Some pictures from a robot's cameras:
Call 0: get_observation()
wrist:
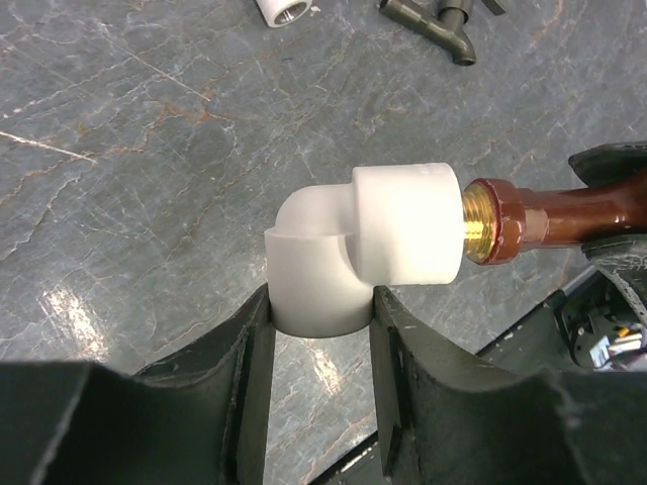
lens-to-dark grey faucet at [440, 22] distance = 0.358 m
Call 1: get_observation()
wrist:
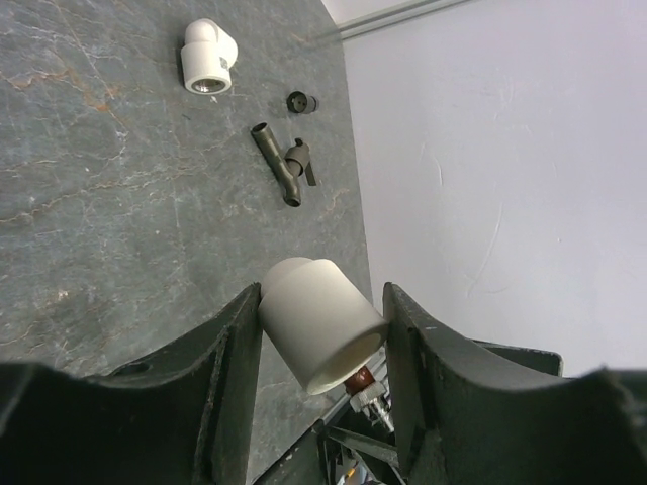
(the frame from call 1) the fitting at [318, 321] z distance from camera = 0.122 m
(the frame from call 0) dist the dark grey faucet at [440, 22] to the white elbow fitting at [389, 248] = 0.331 m
